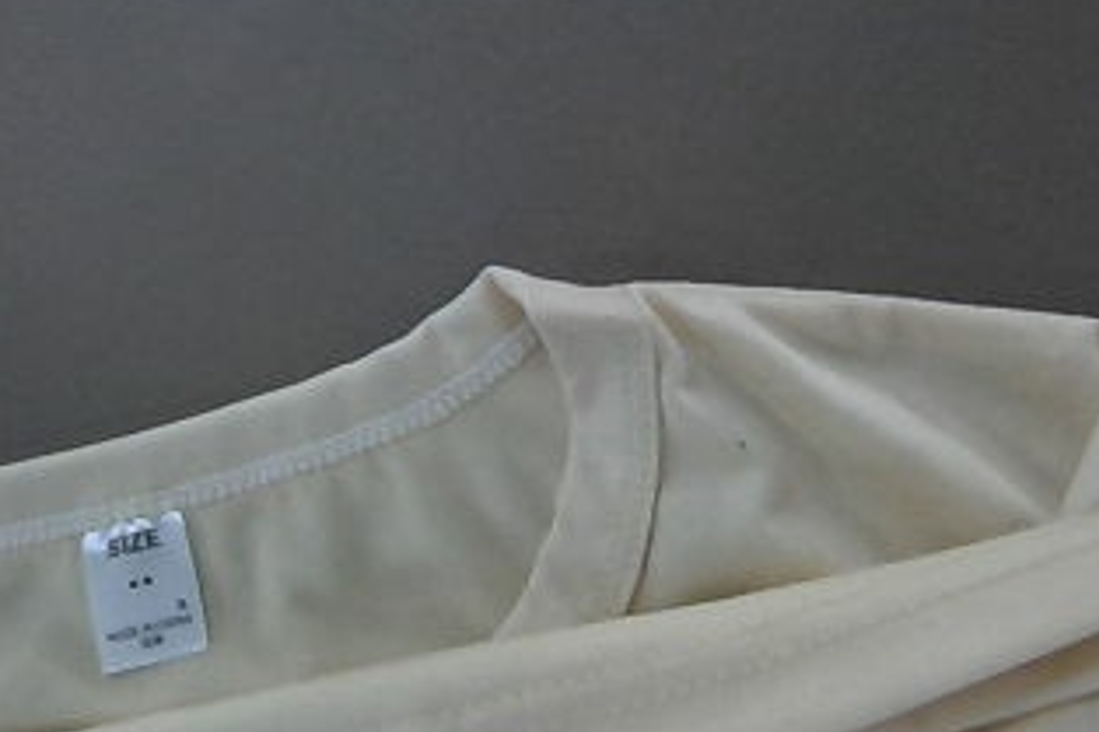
Teleop here, how wide is the small white label so I can set the jaws?
A grasp on the small white label requires a jaw opening of about 0.021 meters.
